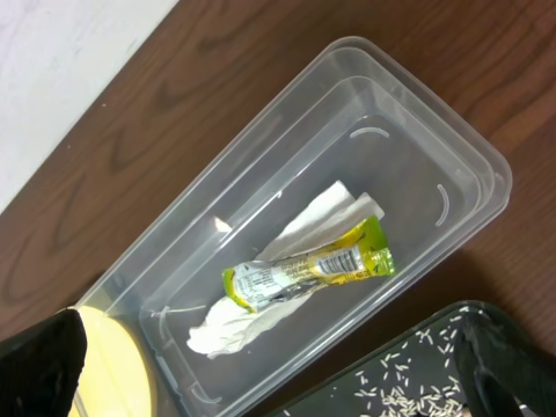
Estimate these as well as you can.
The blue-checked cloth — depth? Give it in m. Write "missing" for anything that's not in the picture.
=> missing
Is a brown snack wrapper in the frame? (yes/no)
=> no
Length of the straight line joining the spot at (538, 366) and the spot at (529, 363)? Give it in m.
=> 0.002 m
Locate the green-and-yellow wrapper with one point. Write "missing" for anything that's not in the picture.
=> (309, 269)
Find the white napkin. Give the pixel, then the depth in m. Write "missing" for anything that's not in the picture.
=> (246, 317), 0.313 m
